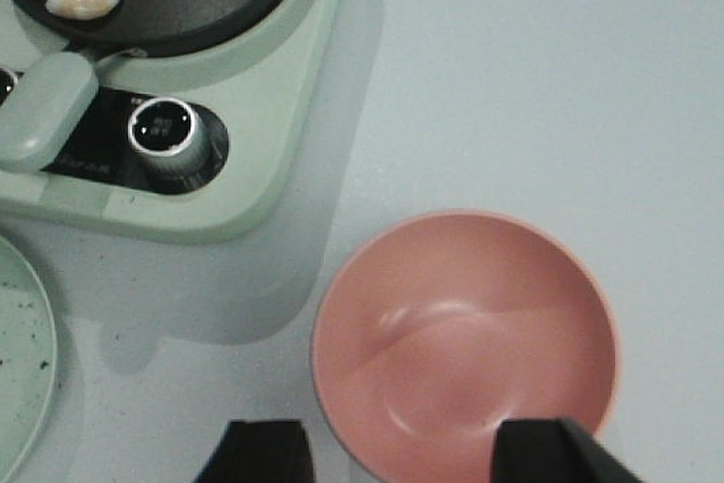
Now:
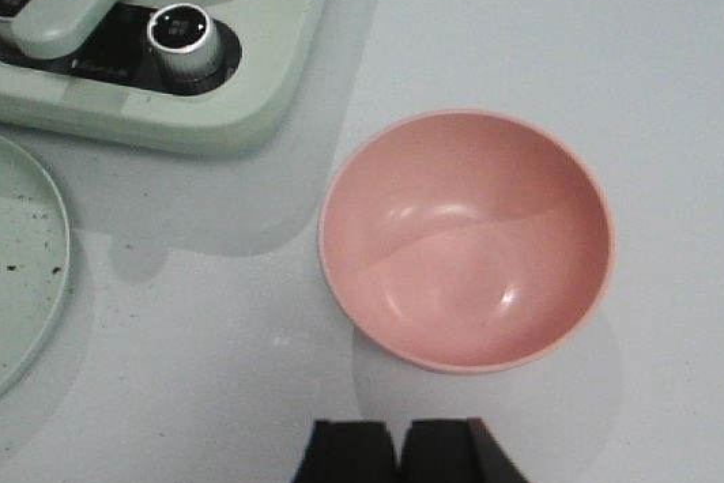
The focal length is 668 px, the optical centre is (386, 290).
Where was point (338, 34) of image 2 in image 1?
[333, 96]
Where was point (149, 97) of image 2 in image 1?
[133, 196]
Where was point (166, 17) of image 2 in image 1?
[148, 114]
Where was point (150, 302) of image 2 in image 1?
[140, 398]
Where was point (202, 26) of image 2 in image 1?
[186, 125]
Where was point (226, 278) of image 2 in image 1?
[218, 371]
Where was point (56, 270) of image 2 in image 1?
[44, 364]
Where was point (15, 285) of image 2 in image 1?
[3, 381]
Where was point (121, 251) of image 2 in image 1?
[110, 341]
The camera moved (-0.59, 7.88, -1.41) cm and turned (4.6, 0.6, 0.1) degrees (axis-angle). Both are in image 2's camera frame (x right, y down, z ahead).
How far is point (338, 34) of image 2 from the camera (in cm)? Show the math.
Match in image 1: (333, 96)
Lens distortion: small
Corrected for the turn = (333, 96) rotated by (-4.6, -0.6, -0.1) degrees = (327, 153)
Parallax in y = 153 - 34 = 119 px
Pixels from centre = 153 - 290 = -137 px
Depth = (focal length · move down - pixels from centre · move ahead) / parallax = (668 · 7.88 - (-137) · (-1.41)) / 119 = (5263.84 - 193.17) / 119 = 5070.67 / 119 = 42.6 cm
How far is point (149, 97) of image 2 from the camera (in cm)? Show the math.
Match in image 1: (133, 196)
Lens distortion: small
Corrected for the turn = (133, 196) rotated by (-4.6, -0.6, -0.1) degrees = (127, 250)
Parallax in y = 250 - 97 = 153 px
Pixels from centre = 250 - 290 = -40 px
Depth = (focal length · move down - pixels from centre · move ahead) / parallax = (668 · 7.88 - (-40) · (-1.41)) / 153 = (5263.84 - 56.4) / 153 = 5207.44 / 153 = 34.0 cm
